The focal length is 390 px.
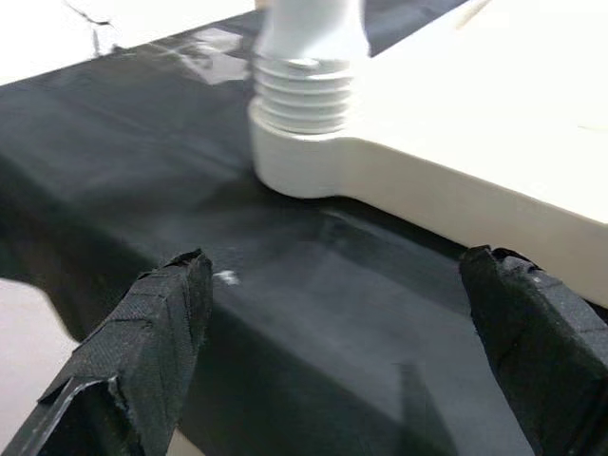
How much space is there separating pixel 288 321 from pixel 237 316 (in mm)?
18

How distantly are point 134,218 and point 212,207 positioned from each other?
3.5 cm

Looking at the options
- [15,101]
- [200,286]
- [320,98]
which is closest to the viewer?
[200,286]

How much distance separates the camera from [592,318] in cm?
6.8

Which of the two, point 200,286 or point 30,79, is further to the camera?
point 30,79

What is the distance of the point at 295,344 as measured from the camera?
0.132 m

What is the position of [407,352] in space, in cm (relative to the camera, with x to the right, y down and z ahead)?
(3.4, 4.5, 13.2)

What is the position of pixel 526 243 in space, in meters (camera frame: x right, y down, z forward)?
(0.087, 0.008, 0.152)

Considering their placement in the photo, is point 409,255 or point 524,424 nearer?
point 524,424

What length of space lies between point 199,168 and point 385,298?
121mm

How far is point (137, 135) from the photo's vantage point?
231 millimetres

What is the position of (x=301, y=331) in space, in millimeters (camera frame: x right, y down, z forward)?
(-2, 38, 136)

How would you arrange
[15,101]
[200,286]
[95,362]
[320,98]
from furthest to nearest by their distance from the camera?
1. [15,101]
2. [320,98]
3. [200,286]
4. [95,362]

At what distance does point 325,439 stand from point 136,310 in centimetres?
9.2

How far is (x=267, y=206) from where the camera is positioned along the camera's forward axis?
188mm

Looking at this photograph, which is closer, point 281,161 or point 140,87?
point 281,161

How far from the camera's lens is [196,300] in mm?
91

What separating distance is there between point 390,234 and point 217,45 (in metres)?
0.282

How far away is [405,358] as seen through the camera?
130 mm

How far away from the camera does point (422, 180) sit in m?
0.167

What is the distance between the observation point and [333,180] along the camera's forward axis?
0.603ft

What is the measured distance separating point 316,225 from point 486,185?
74 mm

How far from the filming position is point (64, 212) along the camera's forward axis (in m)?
0.189
